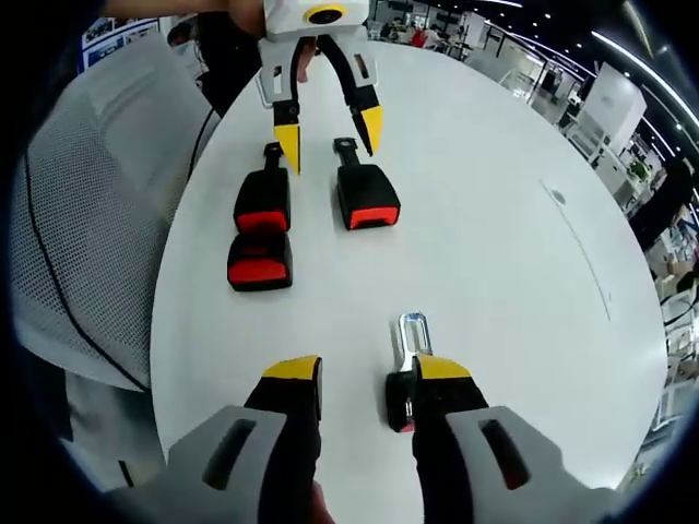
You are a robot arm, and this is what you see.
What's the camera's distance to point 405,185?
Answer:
Approximately 0.267 meters
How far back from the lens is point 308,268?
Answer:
Approximately 0.197 meters
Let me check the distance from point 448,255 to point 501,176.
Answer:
Approximately 0.233 meters
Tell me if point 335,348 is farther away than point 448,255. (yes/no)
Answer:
No
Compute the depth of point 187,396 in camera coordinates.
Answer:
Approximately 0.125 meters
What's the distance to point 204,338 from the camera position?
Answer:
Approximately 0.153 meters
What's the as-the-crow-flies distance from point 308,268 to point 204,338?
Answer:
Approximately 0.111 meters
